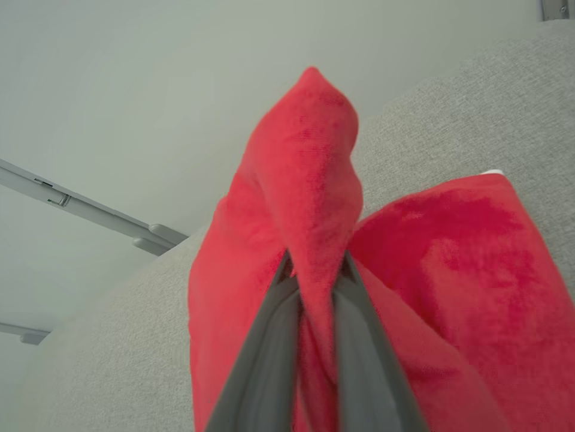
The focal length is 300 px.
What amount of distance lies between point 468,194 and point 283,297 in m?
0.114

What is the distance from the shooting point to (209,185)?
66.7cm

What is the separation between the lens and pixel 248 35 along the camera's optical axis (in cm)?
41.6

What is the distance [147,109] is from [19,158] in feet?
0.966

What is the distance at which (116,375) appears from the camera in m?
0.268

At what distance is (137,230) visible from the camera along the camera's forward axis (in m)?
0.770

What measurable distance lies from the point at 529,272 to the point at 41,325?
1594mm

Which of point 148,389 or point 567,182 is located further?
point 148,389

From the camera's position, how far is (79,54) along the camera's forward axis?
0.425 metres

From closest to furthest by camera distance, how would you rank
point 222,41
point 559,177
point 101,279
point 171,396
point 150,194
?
point 559,177 < point 171,396 < point 222,41 < point 150,194 < point 101,279

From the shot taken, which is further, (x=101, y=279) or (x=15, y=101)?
(x=101, y=279)

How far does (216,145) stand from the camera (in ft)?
1.895

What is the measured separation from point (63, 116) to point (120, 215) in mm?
274

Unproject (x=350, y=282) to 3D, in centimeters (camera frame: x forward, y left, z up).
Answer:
(8.1, -1.8, -1.8)

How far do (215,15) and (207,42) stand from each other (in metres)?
0.040

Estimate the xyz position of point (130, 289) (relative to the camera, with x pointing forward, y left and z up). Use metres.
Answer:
(0.330, 0.170, -0.080)

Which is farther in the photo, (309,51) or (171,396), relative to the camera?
(309,51)

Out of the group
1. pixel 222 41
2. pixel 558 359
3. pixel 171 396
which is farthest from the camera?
pixel 222 41

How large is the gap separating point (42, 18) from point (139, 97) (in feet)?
0.481

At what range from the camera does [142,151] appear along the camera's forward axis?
582 millimetres

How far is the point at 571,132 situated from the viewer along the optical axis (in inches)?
5.72

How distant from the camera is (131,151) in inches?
22.86

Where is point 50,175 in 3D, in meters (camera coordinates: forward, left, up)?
(0.617, 0.481, 0.082)
